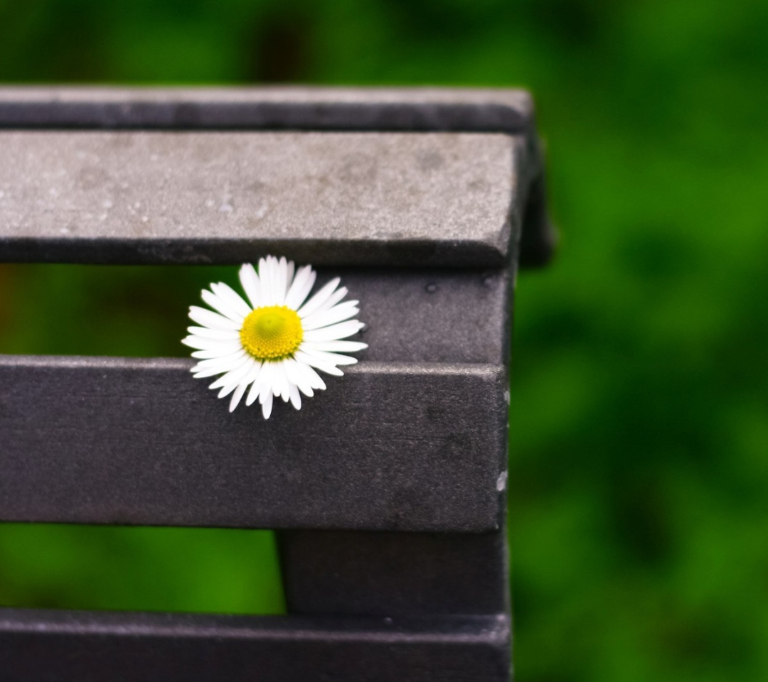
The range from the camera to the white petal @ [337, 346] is 24.0 cm.
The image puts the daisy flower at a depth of 24.0 cm.
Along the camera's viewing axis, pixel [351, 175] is 26.8 cm out.
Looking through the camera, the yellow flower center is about 24.0 cm away.
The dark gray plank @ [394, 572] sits 25.6 cm from the camera.
